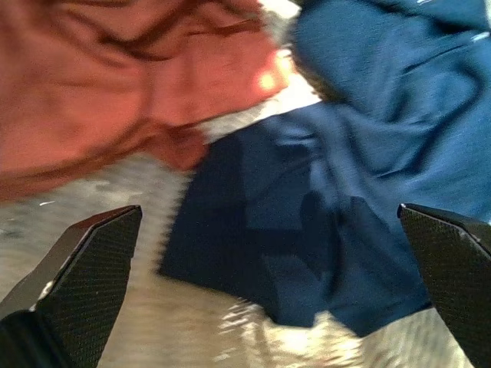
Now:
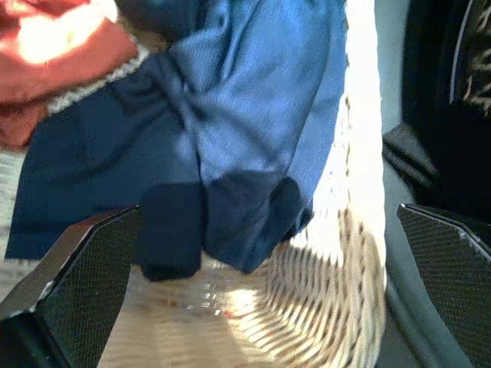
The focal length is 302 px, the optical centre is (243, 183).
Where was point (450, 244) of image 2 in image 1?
on the gripper
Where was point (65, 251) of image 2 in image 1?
on the gripper
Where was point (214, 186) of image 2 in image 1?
[357, 253]
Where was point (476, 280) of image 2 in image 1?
on the gripper
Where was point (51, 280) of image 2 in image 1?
on the gripper
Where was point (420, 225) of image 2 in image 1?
on the gripper
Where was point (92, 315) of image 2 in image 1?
on the gripper
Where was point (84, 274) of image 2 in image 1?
on the gripper
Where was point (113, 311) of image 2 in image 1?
on the gripper
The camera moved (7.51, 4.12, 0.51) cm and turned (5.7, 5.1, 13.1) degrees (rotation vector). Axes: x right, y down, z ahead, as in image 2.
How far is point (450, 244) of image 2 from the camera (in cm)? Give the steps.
In image 1: it moves with the camera, so can't triangulate
Depth ≈ 7.8 cm
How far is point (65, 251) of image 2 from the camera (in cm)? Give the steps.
In image 1: it moves with the camera, so can't triangulate
Depth ≈ 7.2 cm
